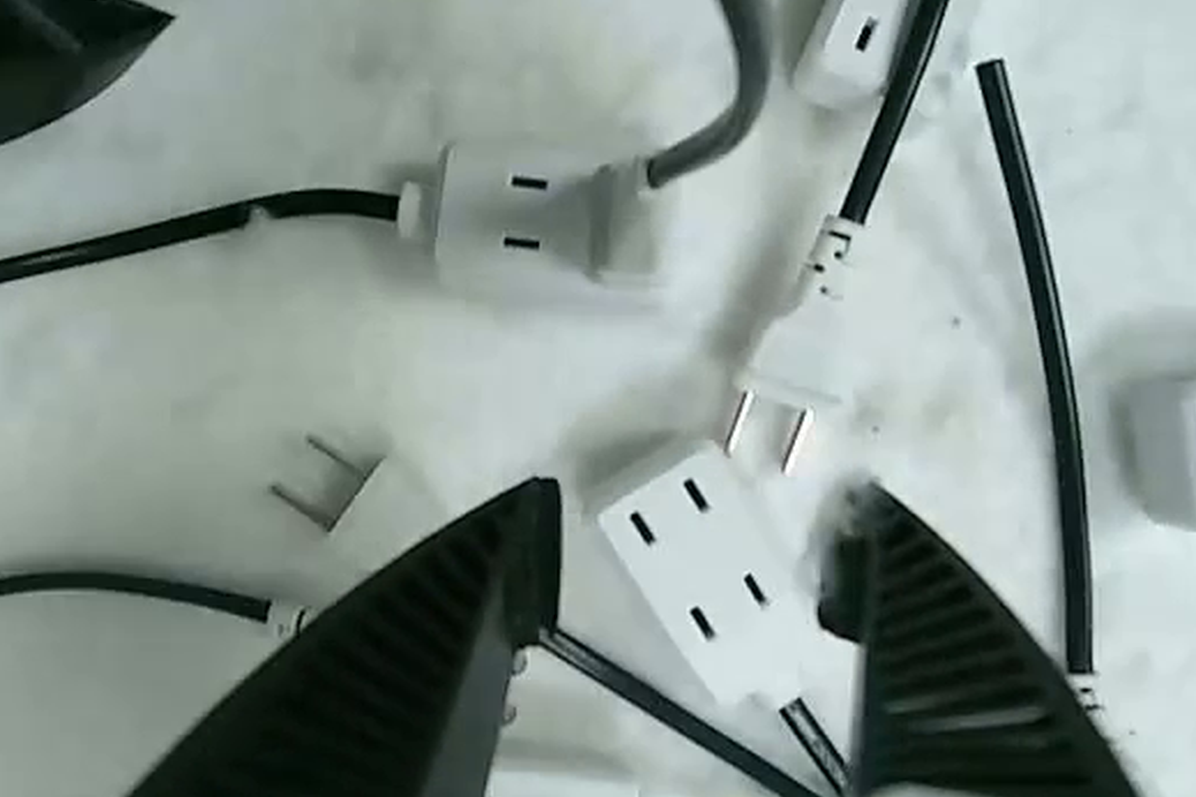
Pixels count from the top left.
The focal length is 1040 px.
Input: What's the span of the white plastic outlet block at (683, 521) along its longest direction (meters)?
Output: 0.055 meters
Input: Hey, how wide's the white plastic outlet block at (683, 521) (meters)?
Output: 0.027 meters
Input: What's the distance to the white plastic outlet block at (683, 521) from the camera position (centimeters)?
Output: 19.1 centimeters
